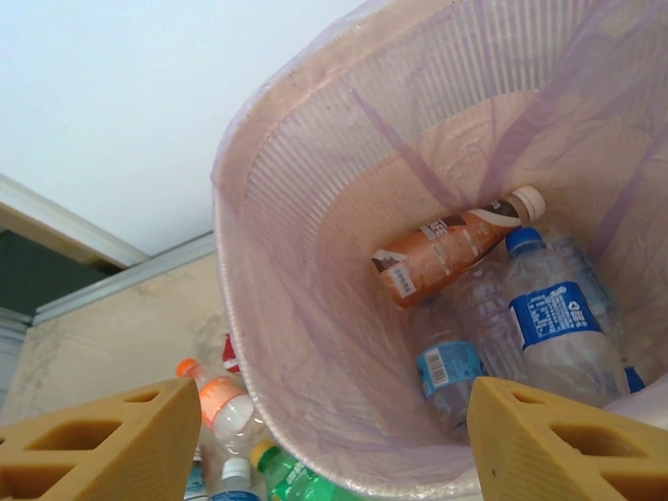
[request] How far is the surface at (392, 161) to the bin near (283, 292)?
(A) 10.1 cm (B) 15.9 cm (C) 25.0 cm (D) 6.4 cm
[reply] (B) 15.9 cm
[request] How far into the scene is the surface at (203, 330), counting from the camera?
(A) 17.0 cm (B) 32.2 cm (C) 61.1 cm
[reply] (C) 61.1 cm
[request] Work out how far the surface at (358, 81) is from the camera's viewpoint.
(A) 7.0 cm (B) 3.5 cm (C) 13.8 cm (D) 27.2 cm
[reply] (D) 27.2 cm
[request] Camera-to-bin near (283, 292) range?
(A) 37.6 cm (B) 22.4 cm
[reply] (B) 22.4 cm
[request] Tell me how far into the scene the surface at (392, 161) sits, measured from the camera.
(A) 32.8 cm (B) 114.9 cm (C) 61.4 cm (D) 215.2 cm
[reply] (A) 32.8 cm
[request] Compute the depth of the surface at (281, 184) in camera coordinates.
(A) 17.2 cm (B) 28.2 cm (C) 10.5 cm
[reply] (B) 28.2 cm
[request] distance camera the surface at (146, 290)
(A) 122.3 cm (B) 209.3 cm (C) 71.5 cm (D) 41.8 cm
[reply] (C) 71.5 cm
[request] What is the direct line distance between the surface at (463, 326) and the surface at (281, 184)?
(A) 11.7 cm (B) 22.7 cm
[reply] (B) 22.7 cm
